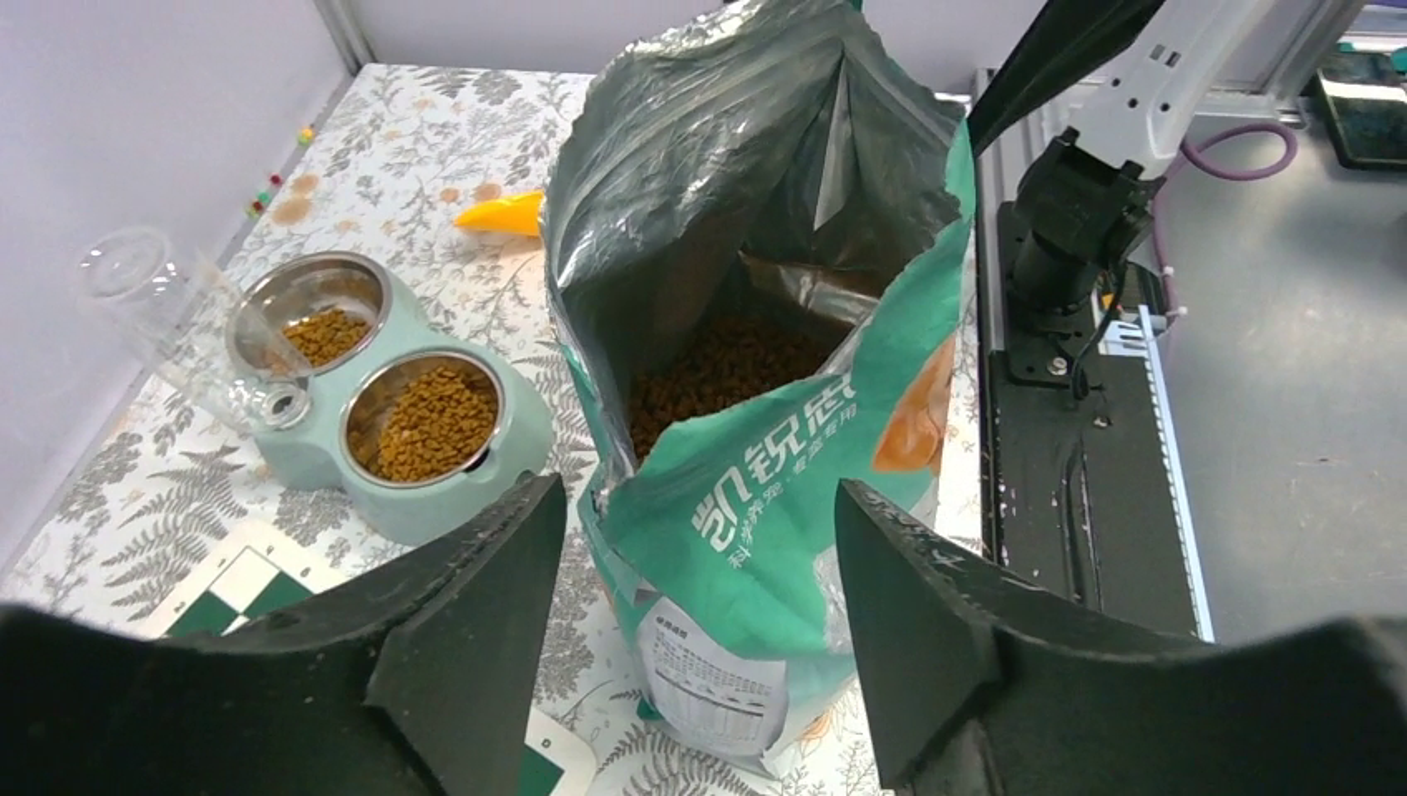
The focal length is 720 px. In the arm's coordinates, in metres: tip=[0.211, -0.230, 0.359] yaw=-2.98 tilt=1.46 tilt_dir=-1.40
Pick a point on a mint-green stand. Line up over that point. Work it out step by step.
Mint-green stand: pixel (412, 514)
Where the gripper would land: (746, 749)
Offset right in the picture ≈ -0.228 m
Offset up in the picture ≈ 0.147 m
Picture right, in the arm's axes = (cos(yaw), sin(yaw)) = (cos(-2.98), sin(-2.98)) = (-0.987, -0.161)
Picture up, in the arm's axes = (-sin(yaw), cos(yaw)) = (0.161, -0.987)
Move = offset right × picture right + offset up × picture up = -0.228 × (-0.987, -0.161) + 0.147 × (0.161, -0.987) = (0.249, -0.108) m
Goal = tip + move = (0.211, -0.230) + (0.249, -0.108) = (0.460, -0.338) m
Distance to move = √(0.249² + (-0.108)²) = 0.271 m
Lined up to begin with (within 0.02 m)? 0.271 ≥ 0.02, so no
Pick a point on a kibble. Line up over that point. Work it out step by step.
Kibble: pixel (437, 430)
Where the gripper would land: (746, 749)
Offset right in the picture ≈ -0.227 m
Offset up in the picture ≈ 0.217 m
Picture right, in the arm's axes = (cos(yaw), sin(yaw)) = (cos(-2.98), sin(-2.98)) = (-0.987, -0.161)
Picture up, in the arm's axes = (-sin(yaw), cos(yaw)) = (0.161, -0.987)
Move = offset right × picture right + offset up × picture up = -0.227 × (-0.987, -0.161) + 0.217 × (0.161, -0.987) = (0.259, -0.178) m
Goal = tip + move = (0.211, -0.230) + (0.259, -0.178) = (0.470, -0.408) m
Distance to move = √(0.259² + (-0.178)²) = 0.314 m
Lined up to begin with (within 0.02 m)? 0.314 ≥ 0.02, so no
